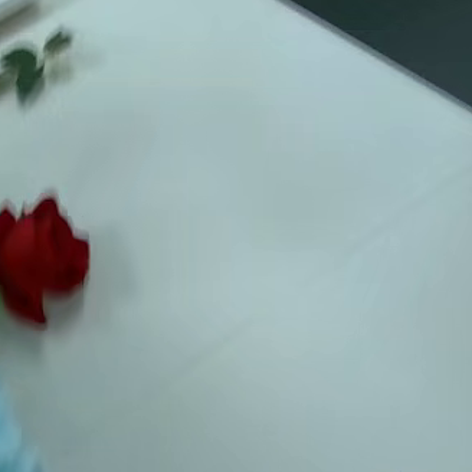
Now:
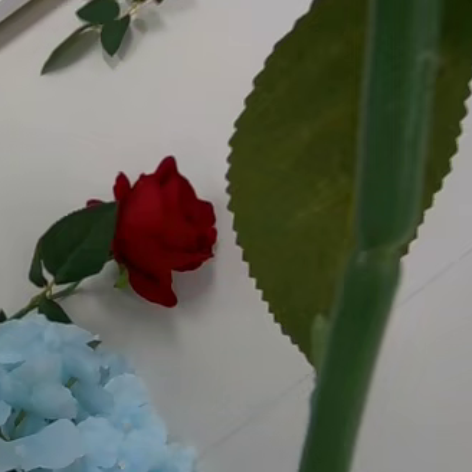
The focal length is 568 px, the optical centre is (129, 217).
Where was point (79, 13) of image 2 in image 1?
[1, 61]
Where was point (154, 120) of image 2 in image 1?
[52, 163]
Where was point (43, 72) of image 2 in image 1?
out of view
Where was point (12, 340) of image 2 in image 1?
out of view
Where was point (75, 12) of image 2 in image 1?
out of view
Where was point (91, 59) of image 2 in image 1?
[5, 105]
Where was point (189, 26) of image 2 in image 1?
[94, 82]
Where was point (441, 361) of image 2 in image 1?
[254, 386]
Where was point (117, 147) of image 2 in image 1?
[16, 185]
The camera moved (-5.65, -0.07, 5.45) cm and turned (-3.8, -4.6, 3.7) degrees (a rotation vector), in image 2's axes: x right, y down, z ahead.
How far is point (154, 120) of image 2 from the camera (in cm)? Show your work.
Same point in image 1: (52, 163)
Lens distortion: small
With the camera's turn undone = (52, 163) rotated by (3.8, 4.6, -3.7) degrees = (93, 129)
Parallax in x = 93 − 154 = -61 px
Pixels from centre = 93 − 129 = -36 px
Depth = (focal length × move right − pixels from centre × move ahead) / parallax = (568 × (-5.65) − (-36) × 5.45) / (-61) = (-3209.2 − (-196.2)) / (-61) = -3013 / (-61) = 49.4 cm
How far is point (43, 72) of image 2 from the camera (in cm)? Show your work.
Same point in image 1: out of view, so can't triangulate
Estimated depth ≈ 58.0 cm
